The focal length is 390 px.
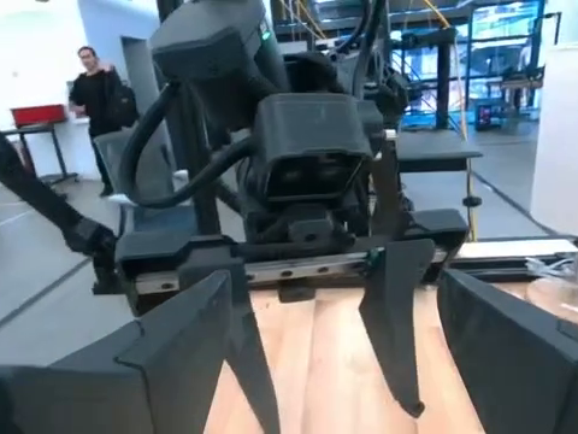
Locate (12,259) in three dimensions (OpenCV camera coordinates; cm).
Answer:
(-244.5, 38.0, 351.7)

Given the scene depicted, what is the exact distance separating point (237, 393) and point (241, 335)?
0.417 metres

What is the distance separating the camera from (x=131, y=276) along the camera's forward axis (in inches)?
7.29

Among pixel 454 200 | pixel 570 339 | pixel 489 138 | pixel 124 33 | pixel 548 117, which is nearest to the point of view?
pixel 570 339

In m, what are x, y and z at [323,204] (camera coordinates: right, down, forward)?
(0.018, -0.006, 0.200)

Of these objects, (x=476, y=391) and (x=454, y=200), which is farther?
(x=454, y=200)

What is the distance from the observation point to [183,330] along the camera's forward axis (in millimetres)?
71

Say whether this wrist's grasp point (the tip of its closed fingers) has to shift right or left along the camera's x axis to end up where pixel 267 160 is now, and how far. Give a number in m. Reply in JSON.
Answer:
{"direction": "left", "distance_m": 0.023}

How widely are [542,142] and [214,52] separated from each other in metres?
0.521

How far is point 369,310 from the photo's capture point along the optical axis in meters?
0.219

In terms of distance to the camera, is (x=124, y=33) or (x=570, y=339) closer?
(x=570, y=339)

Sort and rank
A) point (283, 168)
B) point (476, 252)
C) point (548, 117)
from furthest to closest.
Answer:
1. point (476, 252)
2. point (548, 117)
3. point (283, 168)

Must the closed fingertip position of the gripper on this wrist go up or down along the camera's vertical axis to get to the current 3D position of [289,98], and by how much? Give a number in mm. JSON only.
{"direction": "up", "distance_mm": 72}

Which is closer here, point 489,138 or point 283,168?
point 283,168

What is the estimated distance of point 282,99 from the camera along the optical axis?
6.79 inches

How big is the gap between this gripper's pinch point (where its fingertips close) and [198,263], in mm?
89

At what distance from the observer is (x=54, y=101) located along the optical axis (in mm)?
5573

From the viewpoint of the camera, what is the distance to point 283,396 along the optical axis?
52.6 centimetres

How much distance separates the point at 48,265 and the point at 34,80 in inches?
137.05

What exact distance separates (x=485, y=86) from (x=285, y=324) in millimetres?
5268

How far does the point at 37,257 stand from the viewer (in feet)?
11.557

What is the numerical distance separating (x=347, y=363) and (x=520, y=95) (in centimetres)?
567.4

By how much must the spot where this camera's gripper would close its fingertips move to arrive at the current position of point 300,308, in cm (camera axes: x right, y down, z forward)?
(0.8, 15.0, 61.8)

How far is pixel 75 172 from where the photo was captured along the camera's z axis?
5546 mm

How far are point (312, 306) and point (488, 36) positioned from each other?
5238 millimetres

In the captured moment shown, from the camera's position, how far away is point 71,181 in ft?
18.103

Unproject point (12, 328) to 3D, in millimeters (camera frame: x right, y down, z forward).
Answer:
(-1704, 689, 2447)
